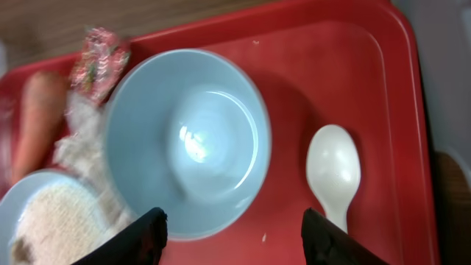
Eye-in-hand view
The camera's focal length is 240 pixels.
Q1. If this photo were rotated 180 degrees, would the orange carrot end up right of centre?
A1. Yes

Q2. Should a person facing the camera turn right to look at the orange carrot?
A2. Yes

